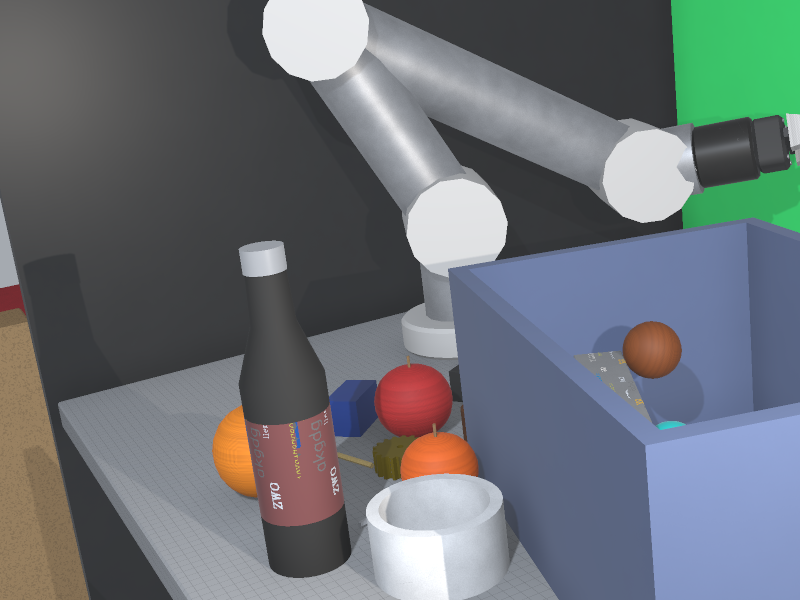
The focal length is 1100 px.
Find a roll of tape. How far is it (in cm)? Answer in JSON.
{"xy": [441, 552], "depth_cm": 70.1}
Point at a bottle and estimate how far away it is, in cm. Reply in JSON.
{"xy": [289, 426], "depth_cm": 73.4}
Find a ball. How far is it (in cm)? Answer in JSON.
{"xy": [652, 349], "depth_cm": 79.5}
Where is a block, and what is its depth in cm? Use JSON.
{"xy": [353, 407], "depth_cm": 99.0}
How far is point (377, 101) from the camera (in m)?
1.120
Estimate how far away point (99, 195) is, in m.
1.175
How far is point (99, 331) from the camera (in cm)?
120.3
